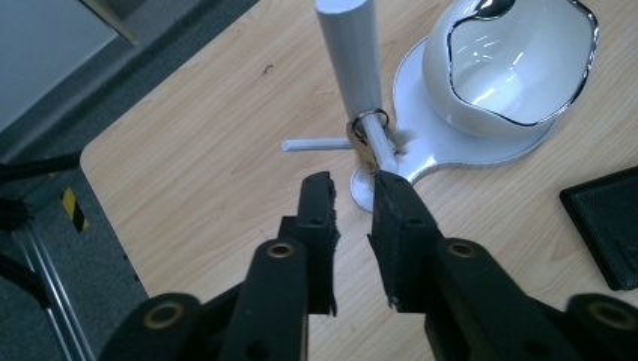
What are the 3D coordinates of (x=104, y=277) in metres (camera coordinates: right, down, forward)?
(-0.710, 0.320, 1.072)

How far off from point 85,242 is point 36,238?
213 millimetres

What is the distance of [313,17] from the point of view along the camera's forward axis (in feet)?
1.393

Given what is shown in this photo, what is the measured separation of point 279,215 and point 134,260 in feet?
0.609

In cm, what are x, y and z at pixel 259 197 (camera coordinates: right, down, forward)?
(-6.8, 1.9, 37.5)

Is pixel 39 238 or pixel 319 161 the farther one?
pixel 39 238

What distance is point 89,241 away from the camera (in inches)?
44.05

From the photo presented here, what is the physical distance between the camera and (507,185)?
324 millimetres

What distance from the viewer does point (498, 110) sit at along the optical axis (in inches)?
12.98

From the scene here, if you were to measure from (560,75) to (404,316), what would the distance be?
0.865 feet

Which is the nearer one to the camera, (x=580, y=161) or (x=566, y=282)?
(x=566, y=282)

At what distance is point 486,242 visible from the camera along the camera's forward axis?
1.032 feet

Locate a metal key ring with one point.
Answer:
(366, 125)

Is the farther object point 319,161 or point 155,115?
point 155,115

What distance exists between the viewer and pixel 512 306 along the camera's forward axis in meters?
0.056

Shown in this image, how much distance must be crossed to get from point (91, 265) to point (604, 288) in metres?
1.317

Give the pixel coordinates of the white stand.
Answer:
[354,68]

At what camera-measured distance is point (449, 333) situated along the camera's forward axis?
2.61 inches

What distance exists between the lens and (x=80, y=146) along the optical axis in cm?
123.4
